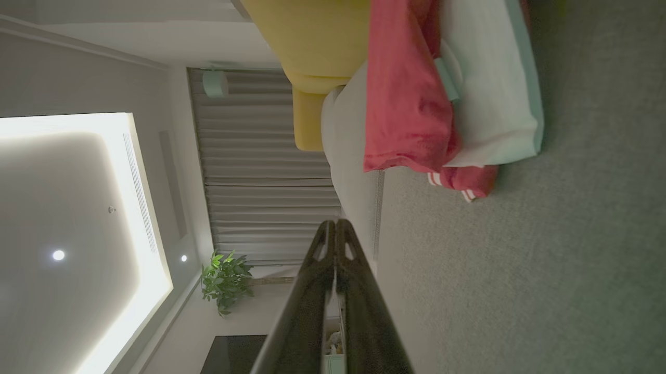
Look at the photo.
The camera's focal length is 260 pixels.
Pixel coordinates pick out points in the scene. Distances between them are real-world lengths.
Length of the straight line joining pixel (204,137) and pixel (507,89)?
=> ~4.01 metres
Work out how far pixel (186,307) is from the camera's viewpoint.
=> ~3.38 metres
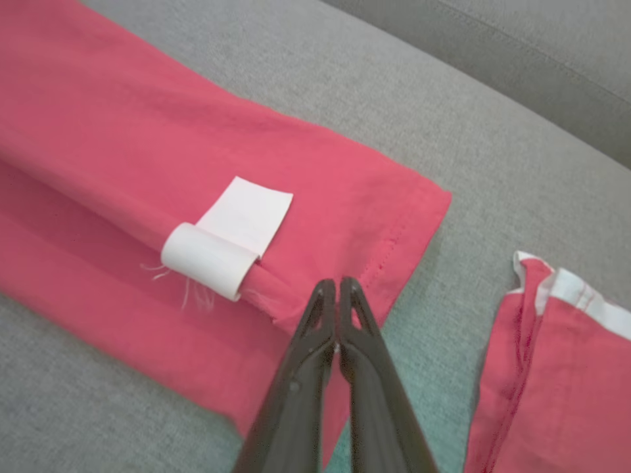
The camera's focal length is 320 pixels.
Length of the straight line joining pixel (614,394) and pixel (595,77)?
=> ~0.36 metres
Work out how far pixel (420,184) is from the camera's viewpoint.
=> ~0.15 metres
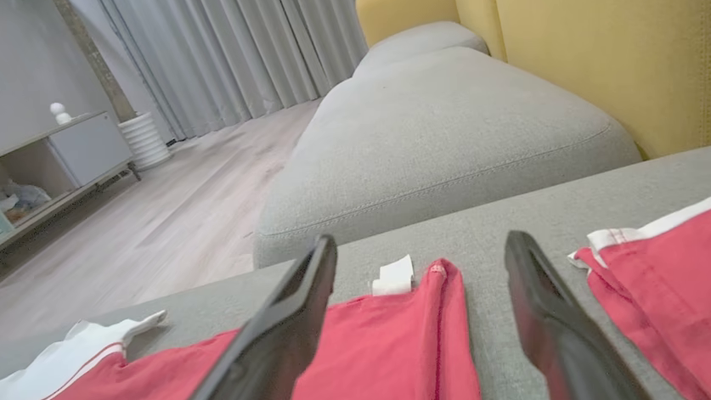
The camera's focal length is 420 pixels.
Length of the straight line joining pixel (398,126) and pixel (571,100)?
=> ~0.27 metres
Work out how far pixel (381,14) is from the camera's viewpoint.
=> ~2.63 metres
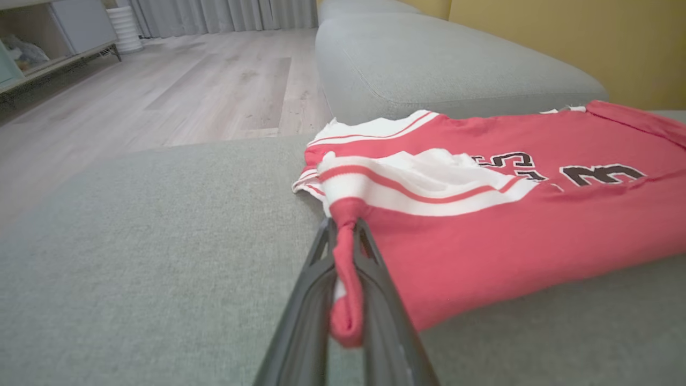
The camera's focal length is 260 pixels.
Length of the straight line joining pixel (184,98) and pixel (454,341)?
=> ~1.71 metres
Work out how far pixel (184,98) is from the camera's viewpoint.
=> ~1.41 metres
